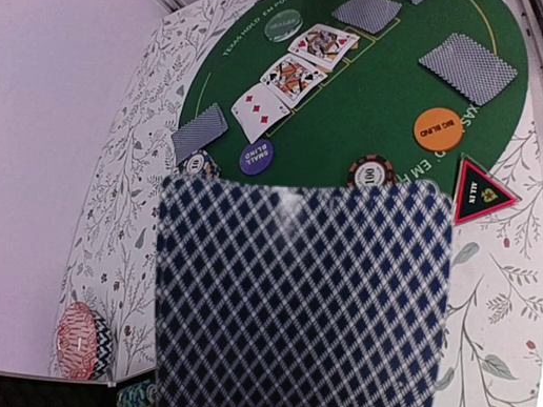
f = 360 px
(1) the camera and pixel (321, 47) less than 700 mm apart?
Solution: Yes
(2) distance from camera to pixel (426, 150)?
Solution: The z-distance from the camera to pixel (426, 150) is 317 mm.
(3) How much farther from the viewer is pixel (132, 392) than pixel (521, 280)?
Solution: The distance from the camera to pixel (132, 392) exceeds that to pixel (521, 280) by 112 mm.
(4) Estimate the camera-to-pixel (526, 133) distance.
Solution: The distance between the lens and pixel (526, 133) is 268 mm.
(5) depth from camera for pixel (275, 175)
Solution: Pixel (275, 175) has a depth from the camera of 401 mm.
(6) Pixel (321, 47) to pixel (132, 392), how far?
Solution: Measured in 3D, the distance from pixel (321, 47) to pixel (132, 392) is 478 mm.
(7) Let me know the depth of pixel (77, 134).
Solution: In this image, the depth of pixel (77, 134) is roughly 611 mm.
